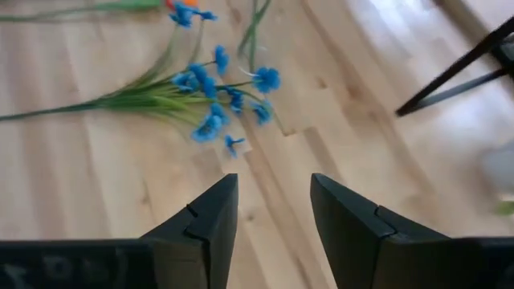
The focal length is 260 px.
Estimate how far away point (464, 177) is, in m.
0.329
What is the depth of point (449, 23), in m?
0.416
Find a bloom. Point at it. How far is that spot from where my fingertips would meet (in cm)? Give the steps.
Where the fingertips would meet: pixel (281, 187), depth ≈ 10.9 cm
Bloom: pixel (267, 77), depth ≈ 34.3 cm
Ahead = object depth - fingertip depth = 34.3 - 10.9 = 23.4 cm
Right of the fingertips ≈ 0.4 cm
Down from the fingertips ≈ -10.4 cm
Distance = √(ahead² + right² + down²) = √(23.4² + 0.4² + (-10.4)²) = 25.6 cm
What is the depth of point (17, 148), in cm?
30.1
